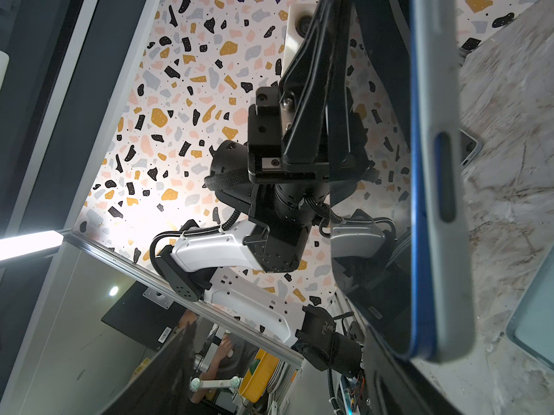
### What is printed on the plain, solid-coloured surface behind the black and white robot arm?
It isn't plain; it has multicoloured terrazzo-style speckles.

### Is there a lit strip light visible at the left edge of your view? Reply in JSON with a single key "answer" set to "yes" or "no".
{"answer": "yes"}

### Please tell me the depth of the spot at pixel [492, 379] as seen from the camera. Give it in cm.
24.6 cm

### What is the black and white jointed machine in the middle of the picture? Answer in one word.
Robot

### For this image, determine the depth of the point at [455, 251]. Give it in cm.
5.9 cm

